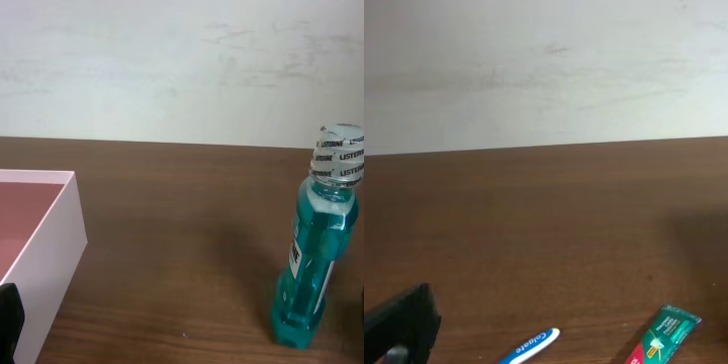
Prompt: distance from camera to pixel column 418, row 308?
[1] 3.0 centimetres
[2] 9.2 centimetres
[3] 4.4 centimetres
[4] 6.4 centimetres
Response: 2

Prompt: So how far away from us is the tube at pixel column 664, row 337 in this picture?
[1] 24.3 centimetres
[2] 52.2 centimetres
Response: 1

Prompt: Assess if pixel column 594, row 216 is at a larger distance from the camera than pixel column 679, row 147.
[1] No
[2] Yes
Response: 1

Prompt: Distance of pixel column 437, row 22 from the lens?
[1] 19.8 centimetres
[2] 12.0 centimetres
[3] 54.7 centimetres
[4] 32.9 centimetres
Response: 3

